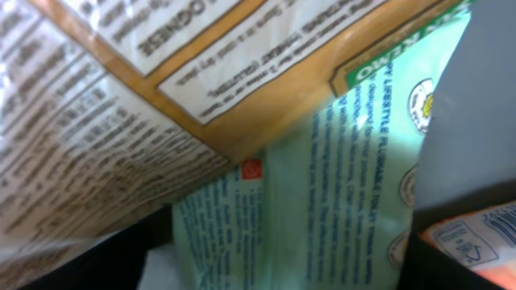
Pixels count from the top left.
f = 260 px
If the packet at (296,224) and the barcode are sorted by x with reverse=True, which ends up last, the packet at (296,224) or the barcode?
Answer: The packet
Sweeping your eyes across from the right edge, would the barcode be seen before or after the midpoint?
Answer: Before
